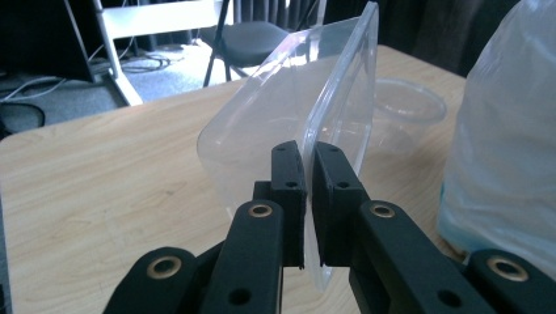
Question: Depth to the bag-lined bin located at [504, 131], please.
Answer: 19.5 centimetres

Question: The surface at [63, 134] and the surface at [223, 58]: how much farther off is the second one?
Answer: 70.7 centimetres

Question: From where this photo was taken, how far away is the surface at [148, 189]?
Answer: 31.6 centimetres

Question: Judging by depth only, is the surface at [169, 259] nearer to the viewer than the surface at [412, 155]? Return a boolean.
Answer: true

